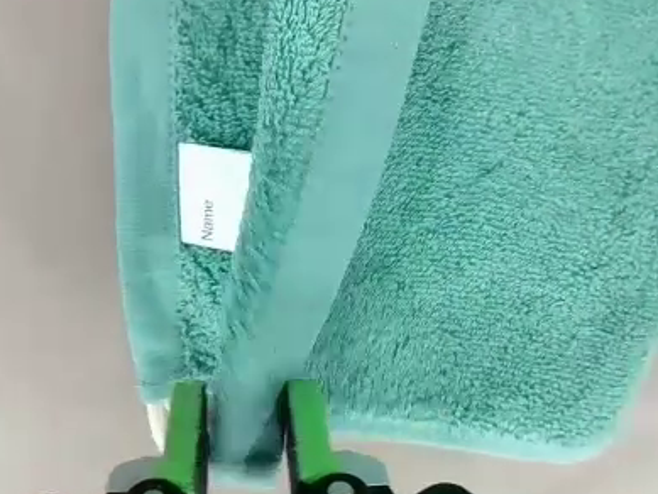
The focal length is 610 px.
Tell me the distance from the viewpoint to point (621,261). About 0.176 metres.
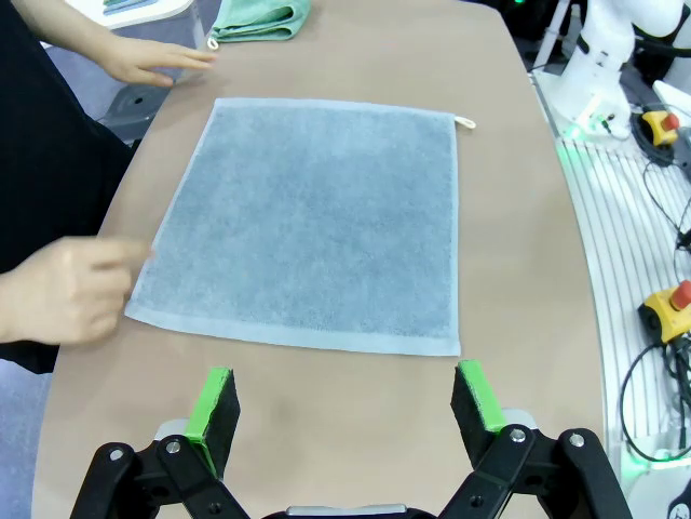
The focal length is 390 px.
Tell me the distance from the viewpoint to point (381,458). About 0.317 metres.
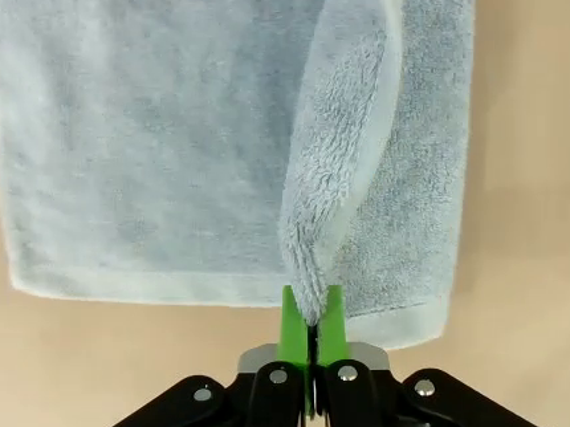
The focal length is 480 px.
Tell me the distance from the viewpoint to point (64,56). About 0.193 metres.
